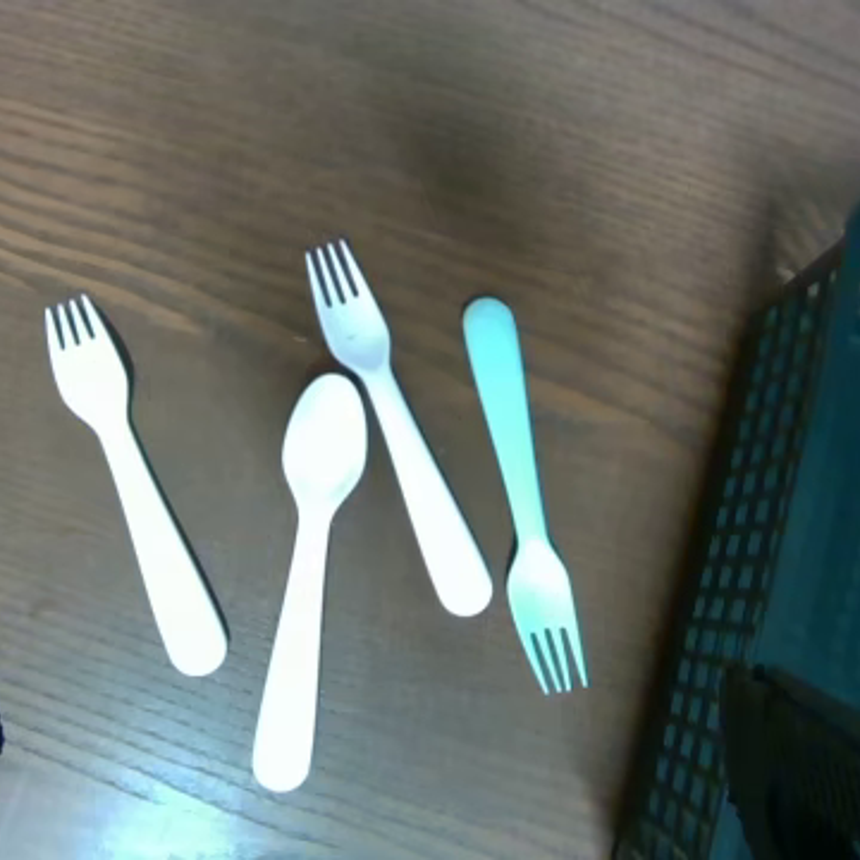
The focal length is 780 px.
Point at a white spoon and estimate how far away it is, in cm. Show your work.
Location: (326, 431)
Edges: (276, 789), (335, 375)
Size in pixels = sqrt((335 - 276)**2 + (789 - 375)**2) = 418 px
Physical size ~ 16.2 cm
Depth = focal length * physical size / size in pixels = 780 * 16.2 / 418 = 30.2 cm
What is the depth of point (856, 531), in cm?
32.4
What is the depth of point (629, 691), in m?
0.311
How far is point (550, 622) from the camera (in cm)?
31.1
